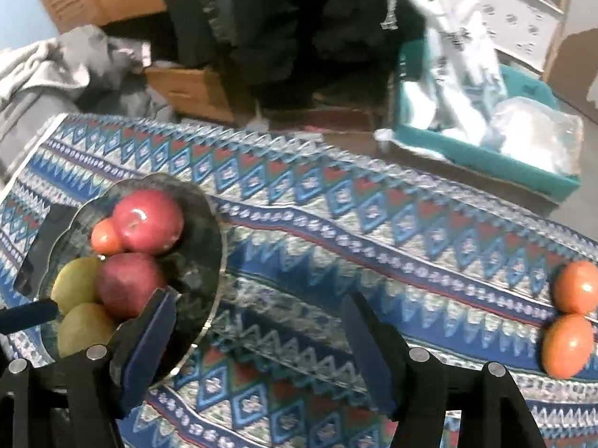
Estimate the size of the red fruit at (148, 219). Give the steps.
Real span ≈ 6.9 cm
Opposite edges: (133, 192), (166, 251)
Span in the image = √((166 − 133)² + (251 − 192)²) = 68 px
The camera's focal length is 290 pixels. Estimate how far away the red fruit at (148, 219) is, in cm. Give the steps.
Depth = focal length × real span ÷ span in the image = 290 × 6.9 ÷ 68 = 29.4 cm
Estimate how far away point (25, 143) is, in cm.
46.1
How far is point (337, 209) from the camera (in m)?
0.271
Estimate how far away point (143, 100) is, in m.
0.839
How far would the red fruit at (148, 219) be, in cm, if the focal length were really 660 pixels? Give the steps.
Depth = focal length × real span ÷ span in the image = 660 × 6.9 ÷ 68 = 67.0 cm
